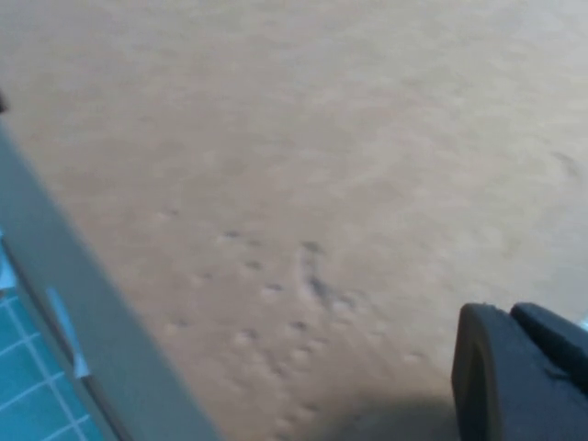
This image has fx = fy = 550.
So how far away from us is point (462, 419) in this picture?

About 10.9 cm

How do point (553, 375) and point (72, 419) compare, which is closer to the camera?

Point (553, 375)

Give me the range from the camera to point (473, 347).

About 10.4 cm

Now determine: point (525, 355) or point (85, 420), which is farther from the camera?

Point (85, 420)

